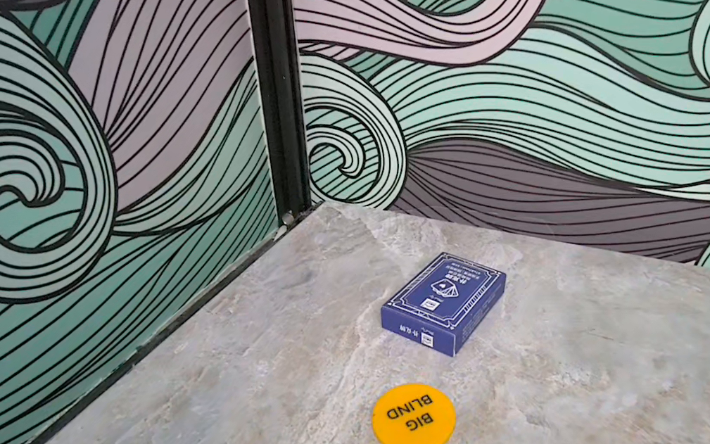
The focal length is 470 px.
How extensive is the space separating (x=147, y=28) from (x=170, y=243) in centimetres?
14.8

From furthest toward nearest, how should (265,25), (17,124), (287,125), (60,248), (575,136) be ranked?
(287,125), (265,25), (575,136), (60,248), (17,124)

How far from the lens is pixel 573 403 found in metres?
0.27

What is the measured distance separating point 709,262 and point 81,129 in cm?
54.1

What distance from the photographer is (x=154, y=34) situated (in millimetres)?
397

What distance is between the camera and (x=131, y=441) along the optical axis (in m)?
0.28

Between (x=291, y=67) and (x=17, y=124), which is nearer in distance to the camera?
(x=17, y=124)

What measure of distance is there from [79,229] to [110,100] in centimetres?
8.3

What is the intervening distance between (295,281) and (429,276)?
113mm

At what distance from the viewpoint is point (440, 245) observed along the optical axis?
448 mm

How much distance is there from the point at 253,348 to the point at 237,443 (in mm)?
75

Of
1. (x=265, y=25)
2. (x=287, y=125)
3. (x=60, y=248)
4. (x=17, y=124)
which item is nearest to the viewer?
(x=17, y=124)

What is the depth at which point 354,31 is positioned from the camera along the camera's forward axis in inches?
19.67

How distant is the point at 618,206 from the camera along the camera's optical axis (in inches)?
17.54

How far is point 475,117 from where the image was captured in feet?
1.57

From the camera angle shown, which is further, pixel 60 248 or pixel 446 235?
pixel 446 235

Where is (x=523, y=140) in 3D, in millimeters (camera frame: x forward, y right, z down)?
(467, 173, -78)

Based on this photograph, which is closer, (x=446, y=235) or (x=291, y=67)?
(x=446, y=235)

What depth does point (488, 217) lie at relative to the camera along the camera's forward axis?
50.8cm

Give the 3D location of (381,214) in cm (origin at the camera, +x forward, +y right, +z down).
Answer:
(50.5, 3.1, -0.6)

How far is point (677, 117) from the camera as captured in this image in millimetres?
400

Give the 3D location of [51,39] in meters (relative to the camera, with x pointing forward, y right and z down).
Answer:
(0.335, -0.169, -0.096)

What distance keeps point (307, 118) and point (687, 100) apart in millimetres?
385
